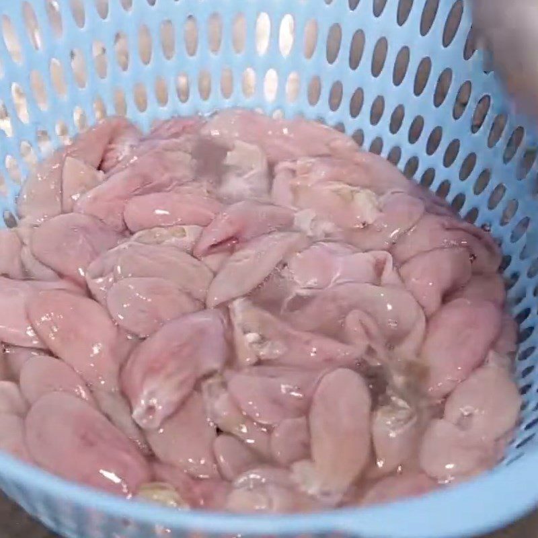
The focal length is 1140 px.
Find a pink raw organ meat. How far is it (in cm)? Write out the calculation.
Pixel: (85, 442)
Opposite edges: (30, 411), (142, 483)
Apparent size = √((142 - 30)² + (483 - 411)²) = 133 px
True size ≈ 5.5 cm
Distance = focal length · true size / apparent size = 1140 · 5.5 / 133 = 47.1 cm
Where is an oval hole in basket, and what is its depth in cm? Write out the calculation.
Pixel: (263, 33)
Opposite edges: (261, 55), (264, 11)
Apparent size = √((264 - 261)² + (55 - 11)²) = 44 px
True size ≈ 2.4 cm
Distance = focal length · true size / apparent size = 1140 · 2.4 / 44 = 62.2 cm
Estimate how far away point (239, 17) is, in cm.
61.7
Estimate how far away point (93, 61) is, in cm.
60.5
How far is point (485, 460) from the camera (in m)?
0.485
